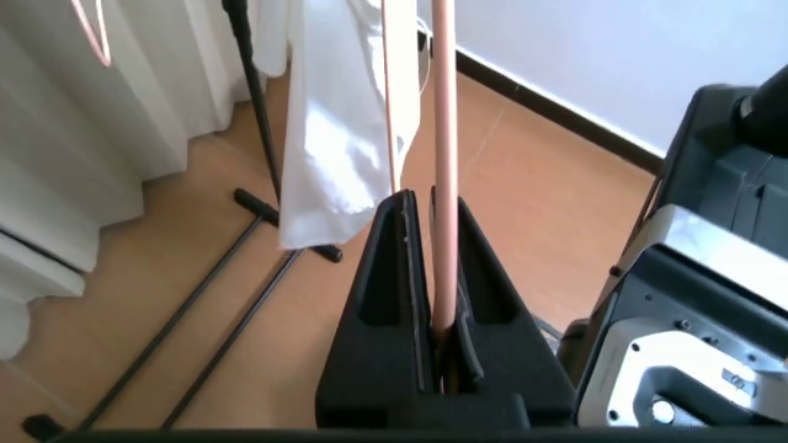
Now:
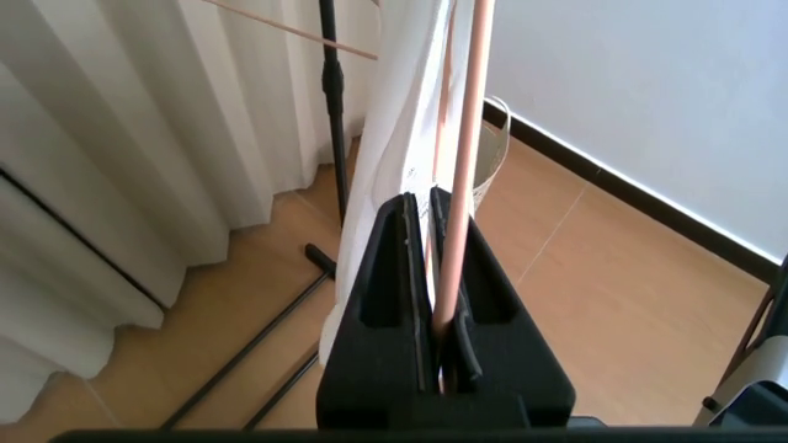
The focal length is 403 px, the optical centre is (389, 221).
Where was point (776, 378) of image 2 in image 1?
[664, 239]
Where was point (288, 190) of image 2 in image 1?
[203, 133]
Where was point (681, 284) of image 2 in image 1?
[592, 187]
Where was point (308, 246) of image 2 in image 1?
[237, 191]
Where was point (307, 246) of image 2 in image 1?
[235, 192]
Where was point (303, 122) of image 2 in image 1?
[207, 54]
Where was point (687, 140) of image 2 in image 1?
[594, 50]
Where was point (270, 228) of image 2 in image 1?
[188, 174]
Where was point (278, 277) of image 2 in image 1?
[208, 226]
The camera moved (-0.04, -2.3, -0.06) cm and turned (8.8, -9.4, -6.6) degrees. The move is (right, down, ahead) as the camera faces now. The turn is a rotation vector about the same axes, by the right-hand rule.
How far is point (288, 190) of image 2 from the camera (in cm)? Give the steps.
In image 1: (203, 133)
Lens distortion: small
Corrected for the turn = (203, 133) rotated by (-8.8, 9.4, 6.6) degrees = (288, 184)
Parallax in y = 184 - 190 = -6 px, too small to triangulate
Estimated depth ≈ 145.7 cm
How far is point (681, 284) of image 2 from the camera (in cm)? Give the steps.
In image 1: (592, 187)
Lens distortion: small
Corrected for the turn = (592, 187) rotated by (-8.8, 9.4, 6.6) degrees = (683, 279)
Parallax in y = 279 - 284 = -5 px, too small to triangulate
Estimated depth ≈ 134.9 cm
